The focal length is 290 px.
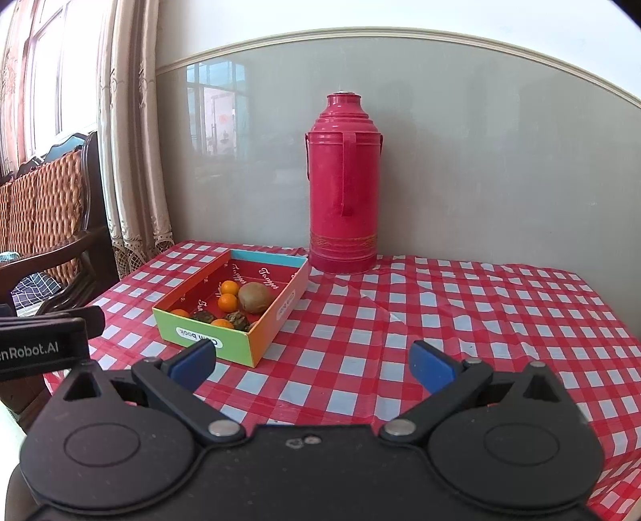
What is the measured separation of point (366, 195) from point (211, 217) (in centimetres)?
48.1

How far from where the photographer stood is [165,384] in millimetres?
71

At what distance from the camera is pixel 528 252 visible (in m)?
0.629

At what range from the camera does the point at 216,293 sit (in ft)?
1.779

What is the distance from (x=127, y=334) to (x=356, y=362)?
1.209ft

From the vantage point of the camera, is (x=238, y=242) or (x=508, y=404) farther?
(x=238, y=242)

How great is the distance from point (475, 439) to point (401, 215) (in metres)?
0.687

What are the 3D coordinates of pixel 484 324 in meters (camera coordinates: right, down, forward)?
(0.286, 0.087, 0.435)

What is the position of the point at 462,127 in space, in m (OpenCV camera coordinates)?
(0.343, -0.332, 0.566)

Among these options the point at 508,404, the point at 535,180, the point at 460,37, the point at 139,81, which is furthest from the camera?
the point at 139,81

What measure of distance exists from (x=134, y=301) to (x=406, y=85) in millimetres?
748

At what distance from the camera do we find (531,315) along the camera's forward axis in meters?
0.445

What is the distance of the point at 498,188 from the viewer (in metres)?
0.596

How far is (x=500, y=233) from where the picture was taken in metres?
0.635

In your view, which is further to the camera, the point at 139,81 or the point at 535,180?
the point at 139,81

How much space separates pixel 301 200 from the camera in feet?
2.426

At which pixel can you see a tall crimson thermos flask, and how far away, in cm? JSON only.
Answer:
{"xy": [343, 192], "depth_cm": 53.1}

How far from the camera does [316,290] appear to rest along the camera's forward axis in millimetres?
559

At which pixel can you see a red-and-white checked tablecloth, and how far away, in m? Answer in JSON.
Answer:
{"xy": [461, 321], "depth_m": 0.448}
